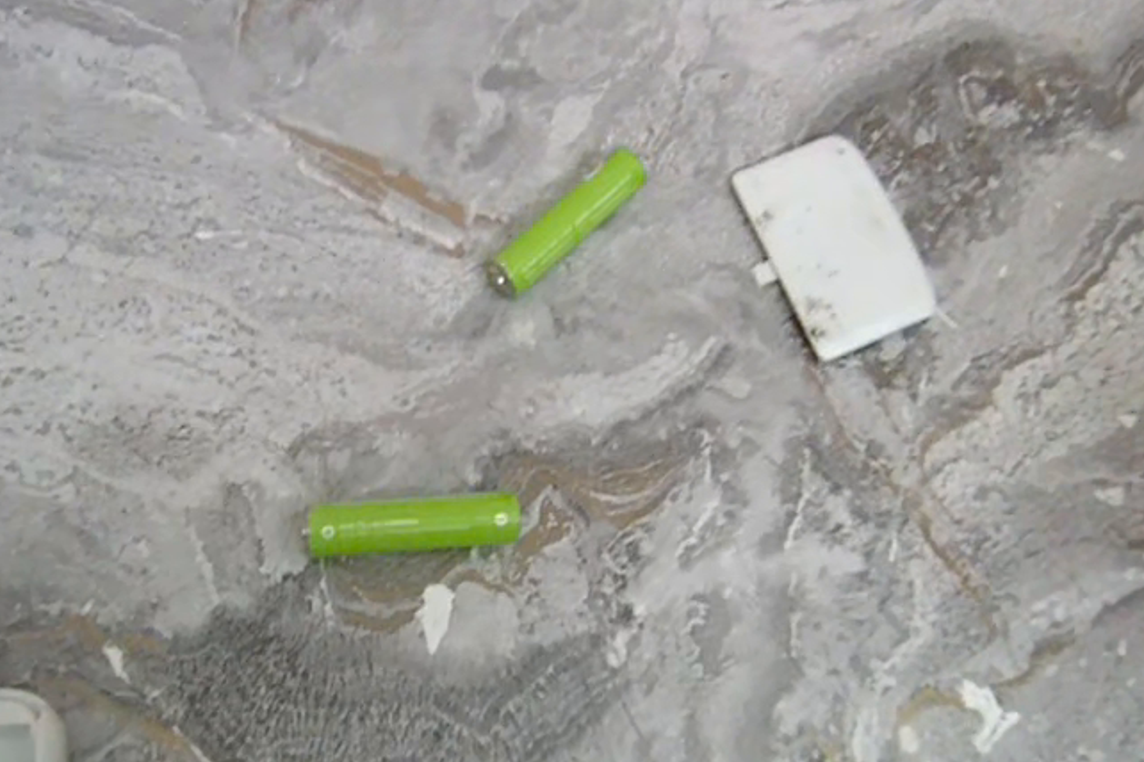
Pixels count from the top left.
Operator: Which vertical edge of the frame is the closest one to the cover near (x=836, y=246), right or left?
Robot: right
Operator: To shove the cover near (x=836, y=246) toward the middle of the image, which side of it do you press on, right or left?
Robot: right
